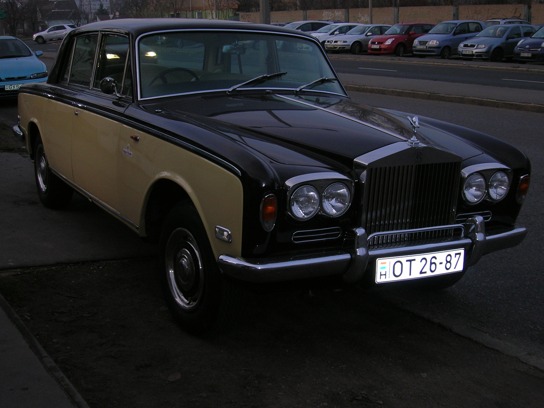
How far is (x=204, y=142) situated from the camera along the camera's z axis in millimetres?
3154

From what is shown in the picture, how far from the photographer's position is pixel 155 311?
3716 millimetres

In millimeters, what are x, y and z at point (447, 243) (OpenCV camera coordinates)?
(956, 217, 3172)

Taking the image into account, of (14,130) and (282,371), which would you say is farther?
(14,130)

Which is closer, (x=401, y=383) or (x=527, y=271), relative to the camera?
(x=401, y=383)

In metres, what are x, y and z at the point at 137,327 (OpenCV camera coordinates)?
(-0.80, 0.74, 3.49)

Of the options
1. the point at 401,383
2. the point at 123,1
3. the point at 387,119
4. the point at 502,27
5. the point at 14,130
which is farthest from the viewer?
the point at 123,1

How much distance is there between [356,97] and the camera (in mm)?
14470

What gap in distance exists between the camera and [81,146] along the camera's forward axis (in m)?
4.64

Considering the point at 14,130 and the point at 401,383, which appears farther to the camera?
the point at 14,130

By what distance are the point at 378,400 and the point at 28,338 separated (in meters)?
1.85

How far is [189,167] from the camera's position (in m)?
3.20

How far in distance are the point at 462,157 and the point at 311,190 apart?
1.04m

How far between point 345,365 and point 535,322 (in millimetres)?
1357

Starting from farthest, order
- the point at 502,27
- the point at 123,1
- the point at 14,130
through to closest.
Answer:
the point at 123,1
the point at 502,27
the point at 14,130

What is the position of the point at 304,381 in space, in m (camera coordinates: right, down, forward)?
(0.16, 0.90, 2.96)

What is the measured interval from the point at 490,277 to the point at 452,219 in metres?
1.18

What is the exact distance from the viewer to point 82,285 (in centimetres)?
410

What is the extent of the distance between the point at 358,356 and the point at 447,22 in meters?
27.1

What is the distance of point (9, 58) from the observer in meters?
13.8

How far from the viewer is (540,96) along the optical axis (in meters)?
13.5

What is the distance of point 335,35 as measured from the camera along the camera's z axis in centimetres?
3125

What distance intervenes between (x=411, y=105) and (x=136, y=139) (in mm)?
10177
